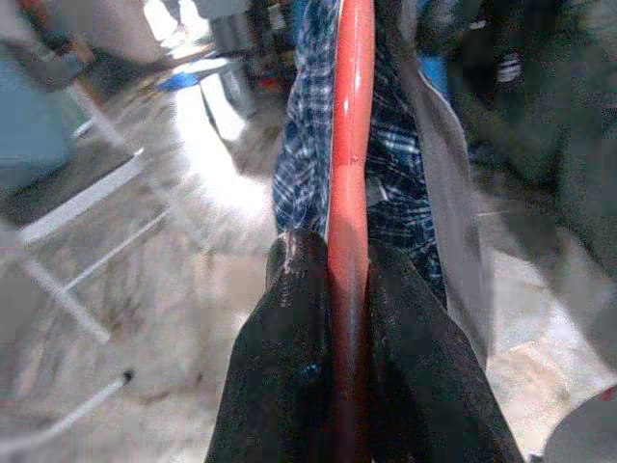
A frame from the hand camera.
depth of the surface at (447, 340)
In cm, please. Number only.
6.2
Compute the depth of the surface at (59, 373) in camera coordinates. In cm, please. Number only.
104.5
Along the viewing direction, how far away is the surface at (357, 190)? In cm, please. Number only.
8.6
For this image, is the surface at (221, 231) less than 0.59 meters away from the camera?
No
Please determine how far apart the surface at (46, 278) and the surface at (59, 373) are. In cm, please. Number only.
26.3
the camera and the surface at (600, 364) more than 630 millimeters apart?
Yes
